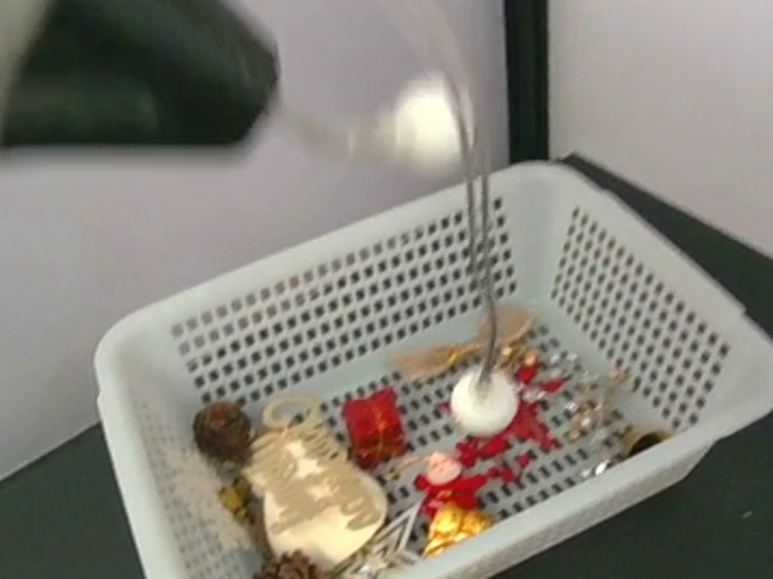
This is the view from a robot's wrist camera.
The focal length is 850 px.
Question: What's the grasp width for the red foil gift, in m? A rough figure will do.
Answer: ~0.03 meters

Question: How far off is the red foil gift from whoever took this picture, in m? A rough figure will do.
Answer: ~0.55 meters

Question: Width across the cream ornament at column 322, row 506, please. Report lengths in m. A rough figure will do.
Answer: ~0.06 meters

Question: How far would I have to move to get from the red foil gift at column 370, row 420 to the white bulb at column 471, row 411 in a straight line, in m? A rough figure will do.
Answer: ~0.07 meters

